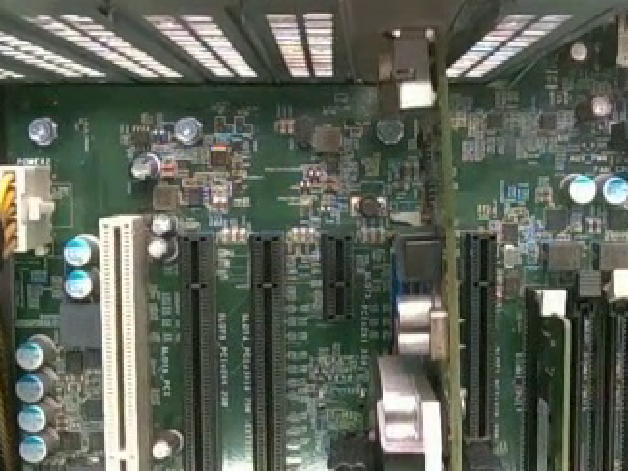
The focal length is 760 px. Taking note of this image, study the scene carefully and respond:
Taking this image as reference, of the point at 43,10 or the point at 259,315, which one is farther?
the point at 259,315

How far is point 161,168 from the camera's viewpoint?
0.733ft

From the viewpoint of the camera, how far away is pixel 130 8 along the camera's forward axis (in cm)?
12.2

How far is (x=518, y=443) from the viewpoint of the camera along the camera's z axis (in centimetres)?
22.5

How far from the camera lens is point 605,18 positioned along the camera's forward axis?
0.129m

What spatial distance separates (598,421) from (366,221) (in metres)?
0.092

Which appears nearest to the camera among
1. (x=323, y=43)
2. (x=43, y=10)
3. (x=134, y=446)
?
(x=43, y=10)

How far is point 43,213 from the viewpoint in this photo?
0.215m

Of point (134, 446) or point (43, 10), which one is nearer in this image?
point (43, 10)

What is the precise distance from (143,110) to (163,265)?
0.148 feet

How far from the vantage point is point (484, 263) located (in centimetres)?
21.6

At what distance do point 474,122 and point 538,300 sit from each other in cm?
5.5

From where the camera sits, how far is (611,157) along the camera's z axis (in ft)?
0.719

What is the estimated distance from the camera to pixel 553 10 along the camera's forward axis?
0.401 feet

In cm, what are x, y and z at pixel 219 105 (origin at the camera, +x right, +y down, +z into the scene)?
(-2.7, -3.8, 22.2)

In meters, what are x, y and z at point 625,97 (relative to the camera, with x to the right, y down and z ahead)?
(0.091, -0.041, 0.216)

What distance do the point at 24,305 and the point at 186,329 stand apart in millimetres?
48

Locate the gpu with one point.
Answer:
(447,228)
